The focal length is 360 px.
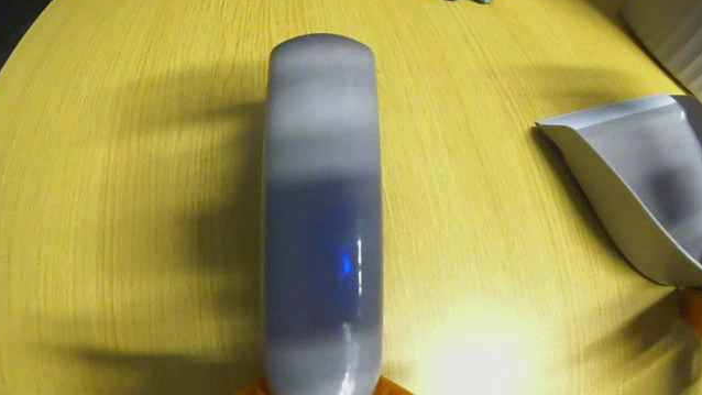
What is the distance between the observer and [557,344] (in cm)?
14.8

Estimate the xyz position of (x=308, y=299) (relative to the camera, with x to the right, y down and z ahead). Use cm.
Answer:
(-1.2, 3.3, 9.6)

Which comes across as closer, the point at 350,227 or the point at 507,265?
the point at 350,227

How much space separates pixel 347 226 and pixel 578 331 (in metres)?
0.154

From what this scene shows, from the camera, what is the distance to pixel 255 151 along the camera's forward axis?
0.574ft

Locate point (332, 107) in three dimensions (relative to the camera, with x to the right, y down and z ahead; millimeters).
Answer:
(-6, -34, 112)

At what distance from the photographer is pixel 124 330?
0.132 meters

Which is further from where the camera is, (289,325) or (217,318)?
(217,318)

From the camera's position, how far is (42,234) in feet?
0.474

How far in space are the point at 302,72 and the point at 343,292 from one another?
0.083 meters

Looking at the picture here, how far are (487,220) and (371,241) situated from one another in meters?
0.089

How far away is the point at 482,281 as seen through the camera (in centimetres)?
15.8

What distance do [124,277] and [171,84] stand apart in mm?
133

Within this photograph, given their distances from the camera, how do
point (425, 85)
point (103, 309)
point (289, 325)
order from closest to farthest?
point (289, 325) < point (103, 309) < point (425, 85)

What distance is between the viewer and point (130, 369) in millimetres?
127

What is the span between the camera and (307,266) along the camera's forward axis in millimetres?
98

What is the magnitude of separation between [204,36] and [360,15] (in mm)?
110

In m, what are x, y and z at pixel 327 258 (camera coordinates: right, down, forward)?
(-0.007, 0.020, 0.100)

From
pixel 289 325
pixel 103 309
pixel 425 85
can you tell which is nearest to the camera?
pixel 289 325

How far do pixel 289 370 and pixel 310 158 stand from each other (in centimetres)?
7.3

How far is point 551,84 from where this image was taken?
0.211 m

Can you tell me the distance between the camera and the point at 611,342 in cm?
14.8

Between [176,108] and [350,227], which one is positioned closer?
[350,227]
